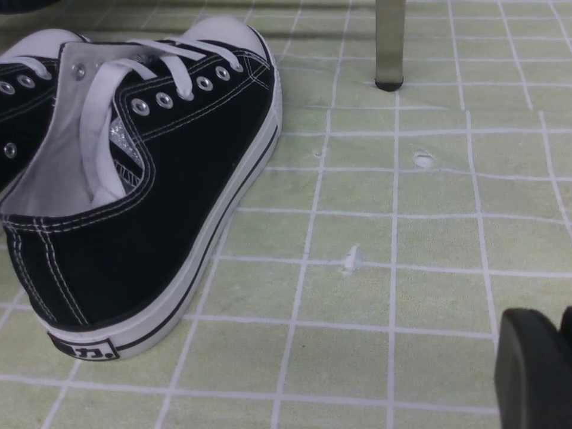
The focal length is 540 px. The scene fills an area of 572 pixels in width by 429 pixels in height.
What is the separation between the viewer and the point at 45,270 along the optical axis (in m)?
0.224

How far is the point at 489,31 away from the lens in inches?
18.73

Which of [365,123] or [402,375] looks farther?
[365,123]

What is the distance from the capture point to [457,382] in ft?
0.775

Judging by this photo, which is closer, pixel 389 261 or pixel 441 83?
pixel 389 261

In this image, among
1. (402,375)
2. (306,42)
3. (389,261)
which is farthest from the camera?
(306,42)

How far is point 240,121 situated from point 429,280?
0.491 feet

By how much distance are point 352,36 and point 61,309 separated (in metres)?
0.363

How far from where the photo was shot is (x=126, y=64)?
0.292 meters

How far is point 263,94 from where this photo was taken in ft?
1.186

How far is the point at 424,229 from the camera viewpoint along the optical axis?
0.307 metres

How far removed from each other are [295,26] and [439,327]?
356 millimetres

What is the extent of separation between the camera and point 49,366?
0.873 feet

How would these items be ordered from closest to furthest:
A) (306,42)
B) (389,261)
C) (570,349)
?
1. (570,349)
2. (389,261)
3. (306,42)

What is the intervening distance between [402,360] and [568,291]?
0.095 meters

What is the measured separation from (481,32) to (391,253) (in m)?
0.282

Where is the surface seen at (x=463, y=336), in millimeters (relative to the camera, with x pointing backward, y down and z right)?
(-253, 58, 85)

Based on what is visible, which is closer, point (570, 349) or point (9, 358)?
point (570, 349)

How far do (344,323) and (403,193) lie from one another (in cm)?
10.3

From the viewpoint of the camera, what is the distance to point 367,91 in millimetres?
421

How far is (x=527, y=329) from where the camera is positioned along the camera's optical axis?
101 millimetres

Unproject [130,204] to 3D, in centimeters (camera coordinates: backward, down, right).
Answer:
(-24.3, -0.5, -6.8)

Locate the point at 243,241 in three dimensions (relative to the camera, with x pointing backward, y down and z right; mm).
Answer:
(-314, 15, -25)
